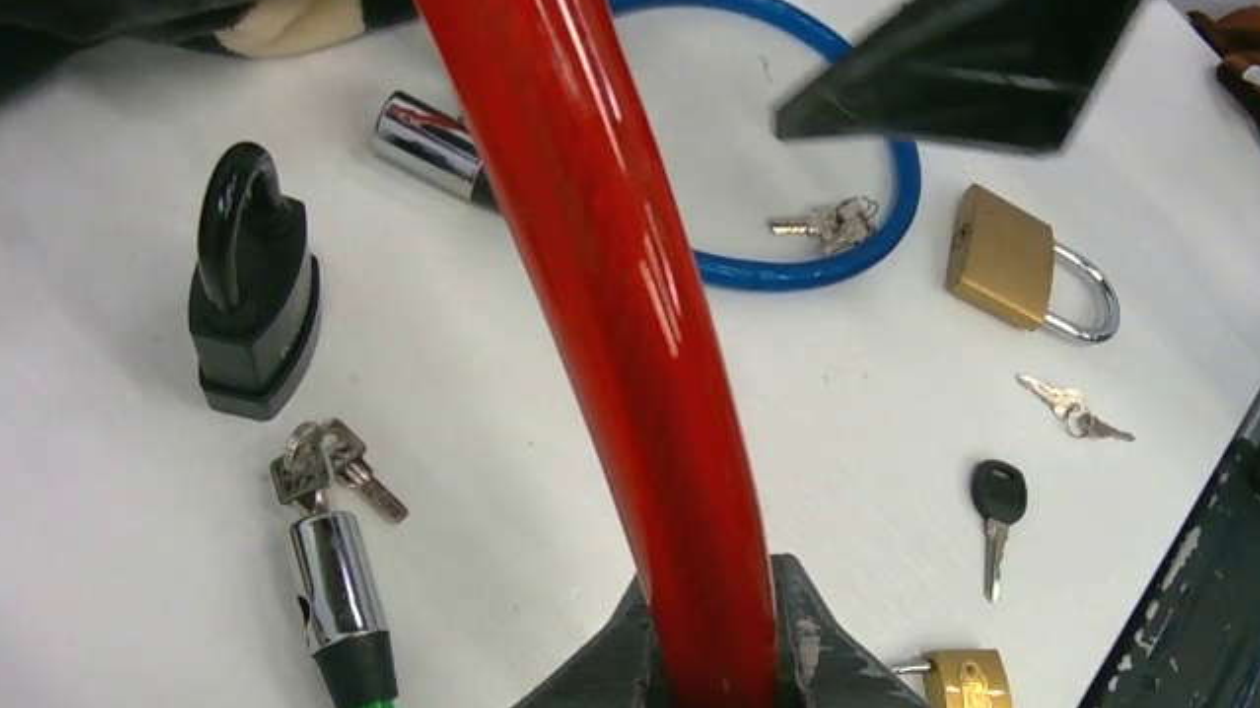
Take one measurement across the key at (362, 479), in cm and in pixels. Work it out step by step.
Actual size ≈ 3.9 cm
Opposite edges: (324, 422), (390, 521)
Apparent size = sqrt((390 - 324)^2 + (521 - 422)^2) = 119 px
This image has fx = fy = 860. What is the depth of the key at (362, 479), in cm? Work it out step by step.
Depth = focal length * actual size / apparent size = 860 * 3.9 / 119 = 28.2 cm
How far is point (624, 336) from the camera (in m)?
0.07
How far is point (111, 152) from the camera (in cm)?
28.6
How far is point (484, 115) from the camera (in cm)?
6.2
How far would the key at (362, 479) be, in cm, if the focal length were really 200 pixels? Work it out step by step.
Depth = focal length * actual size / apparent size = 200 * 3.9 / 119 = 6.6 cm
